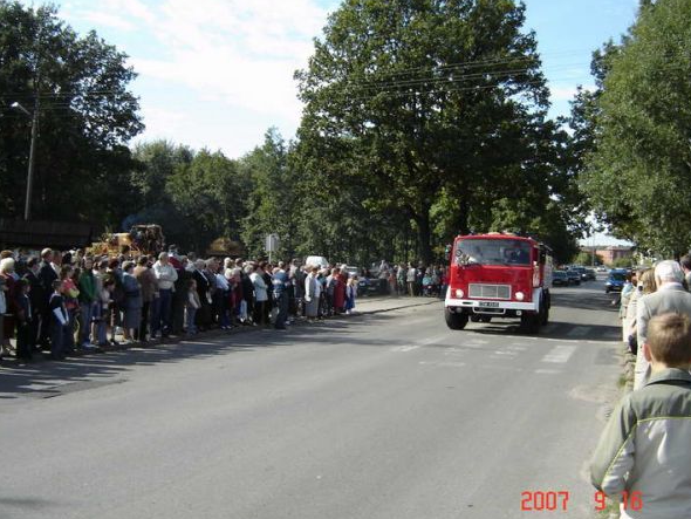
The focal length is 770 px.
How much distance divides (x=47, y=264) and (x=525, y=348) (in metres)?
10.9

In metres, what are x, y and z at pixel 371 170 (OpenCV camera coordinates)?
(1.52, -5.14, 44.81)

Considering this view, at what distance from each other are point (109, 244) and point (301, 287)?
13.0m

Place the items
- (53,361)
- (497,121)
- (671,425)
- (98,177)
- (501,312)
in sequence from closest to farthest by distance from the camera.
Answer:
(671,425) < (53,361) < (501,312) < (497,121) < (98,177)

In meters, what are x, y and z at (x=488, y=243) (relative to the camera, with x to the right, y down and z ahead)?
(4.18, -0.48, 22.69)

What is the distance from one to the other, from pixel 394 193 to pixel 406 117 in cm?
513

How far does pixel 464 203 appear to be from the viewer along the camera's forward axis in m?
47.6

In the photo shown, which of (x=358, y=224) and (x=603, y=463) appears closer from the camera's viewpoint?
(x=603, y=463)

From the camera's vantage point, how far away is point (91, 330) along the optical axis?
1730 centimetres

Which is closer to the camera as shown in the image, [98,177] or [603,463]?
[603,463]

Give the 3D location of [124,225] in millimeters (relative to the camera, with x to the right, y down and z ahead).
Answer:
(-18824, -2898, 65690)

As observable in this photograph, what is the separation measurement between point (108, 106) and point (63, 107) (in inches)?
146

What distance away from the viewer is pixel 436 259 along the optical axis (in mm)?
60508

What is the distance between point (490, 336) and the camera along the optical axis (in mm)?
21315

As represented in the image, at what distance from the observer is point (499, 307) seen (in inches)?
860

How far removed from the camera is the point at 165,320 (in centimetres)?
1769

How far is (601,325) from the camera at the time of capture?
90.0 ft

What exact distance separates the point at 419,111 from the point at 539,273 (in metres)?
22.3

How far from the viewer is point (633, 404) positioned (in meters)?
3.14

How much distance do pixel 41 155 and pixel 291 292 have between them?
29643 mm

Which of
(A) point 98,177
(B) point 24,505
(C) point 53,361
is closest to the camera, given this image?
(B) point 24,505

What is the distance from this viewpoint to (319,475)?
6.67 metres

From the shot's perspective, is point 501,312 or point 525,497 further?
point 501,312
